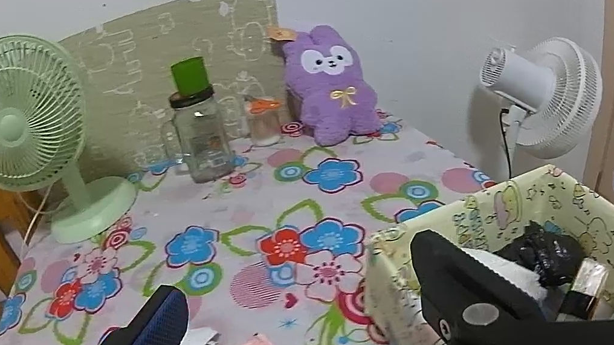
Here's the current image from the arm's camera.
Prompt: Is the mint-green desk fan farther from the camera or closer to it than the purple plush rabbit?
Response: Closer.

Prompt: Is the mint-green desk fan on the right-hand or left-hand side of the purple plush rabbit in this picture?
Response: Left.

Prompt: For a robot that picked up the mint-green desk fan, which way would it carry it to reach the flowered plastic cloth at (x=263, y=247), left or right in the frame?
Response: Right.

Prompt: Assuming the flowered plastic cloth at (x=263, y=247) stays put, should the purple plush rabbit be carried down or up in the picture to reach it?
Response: Down.

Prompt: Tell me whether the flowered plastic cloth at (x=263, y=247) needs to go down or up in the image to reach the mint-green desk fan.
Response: Up.

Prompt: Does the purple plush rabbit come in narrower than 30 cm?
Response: Yes.

